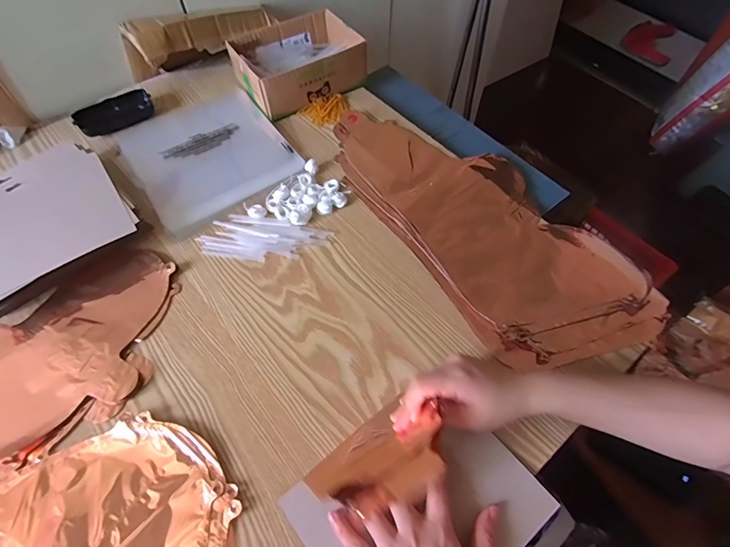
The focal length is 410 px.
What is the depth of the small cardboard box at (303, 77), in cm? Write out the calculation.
Edge pixels: (239, 84), (363, 38)
Real size ~ 20.9 cm
Apparent size = sqrt((363 - 239)**2 + (84 - 38)**2) = 132 px
Depth = focal length * real size / apparent size = 410 * 20.9 / 132 = 64.9 cm
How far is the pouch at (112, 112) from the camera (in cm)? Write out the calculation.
Edge pixels: (74, 125), (151, 97)
Real size ~ 12.4 cm
Apparent size = sqrt((151 - 74)**2 + (125 - 97)**2) = 82 px
Depth = focal length * real size / apparent size = 410 * 12.4 / 82 = 62.0 cm
